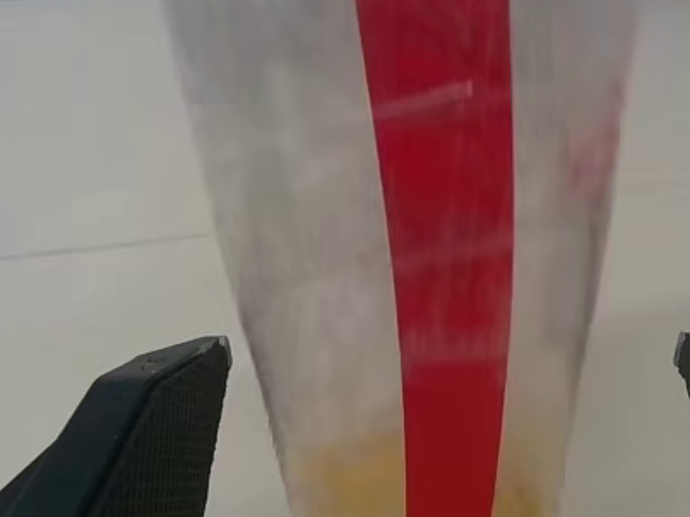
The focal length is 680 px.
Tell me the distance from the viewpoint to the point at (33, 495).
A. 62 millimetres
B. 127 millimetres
A.
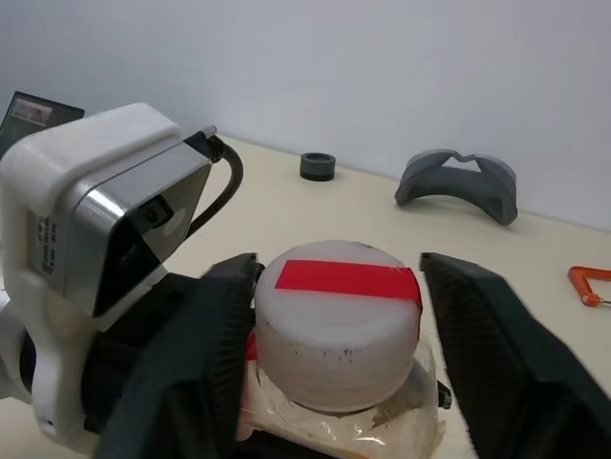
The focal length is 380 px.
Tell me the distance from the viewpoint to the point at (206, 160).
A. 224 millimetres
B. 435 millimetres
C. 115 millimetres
C.
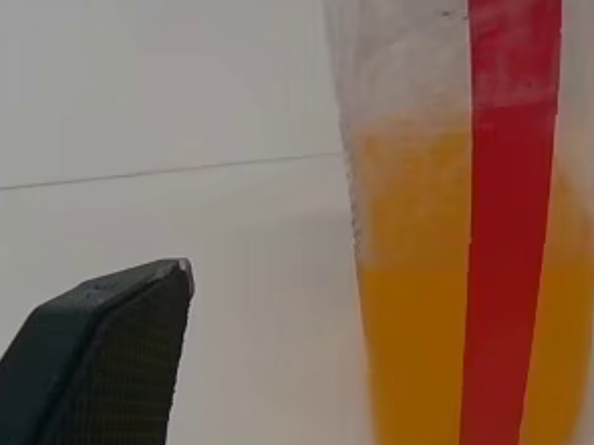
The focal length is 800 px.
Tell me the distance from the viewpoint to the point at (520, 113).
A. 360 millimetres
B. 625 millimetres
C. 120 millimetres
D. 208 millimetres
C.
